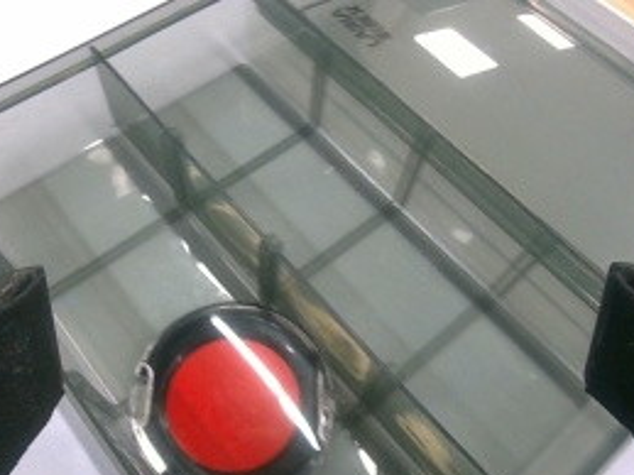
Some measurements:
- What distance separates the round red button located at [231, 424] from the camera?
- approximately 16 cm
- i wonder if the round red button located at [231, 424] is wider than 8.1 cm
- no
